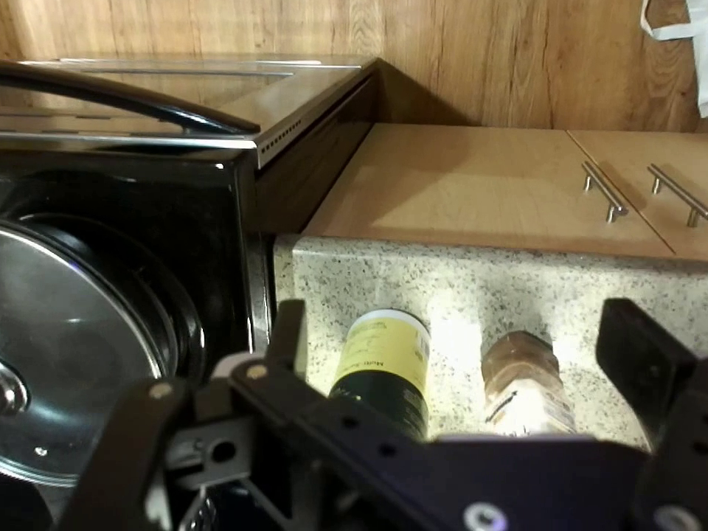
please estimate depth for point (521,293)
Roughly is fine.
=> Approx. 0.49 m.
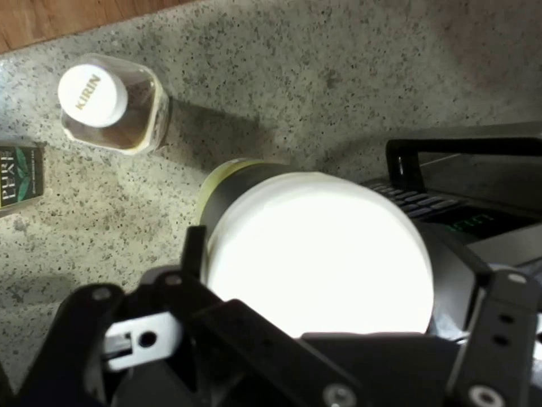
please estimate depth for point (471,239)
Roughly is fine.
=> Approx. 0.22 m.
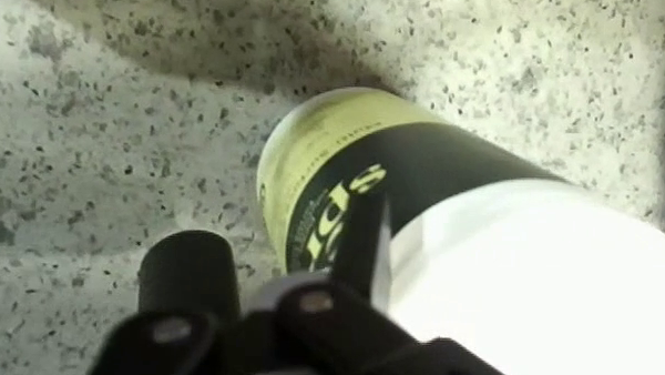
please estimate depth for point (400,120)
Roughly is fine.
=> Approx. 0.27 m.
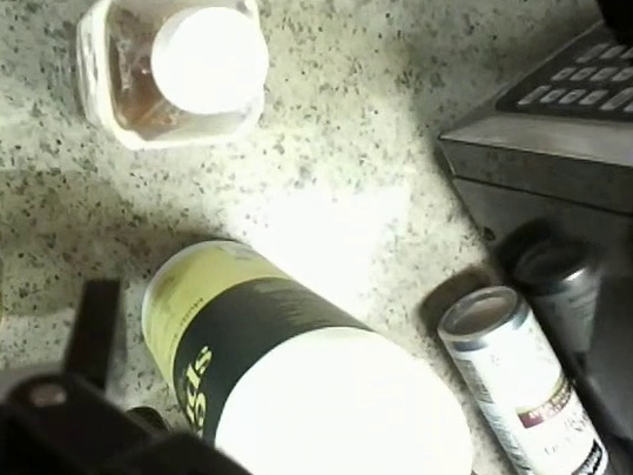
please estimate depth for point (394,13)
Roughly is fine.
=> Approx. 0.49 m.
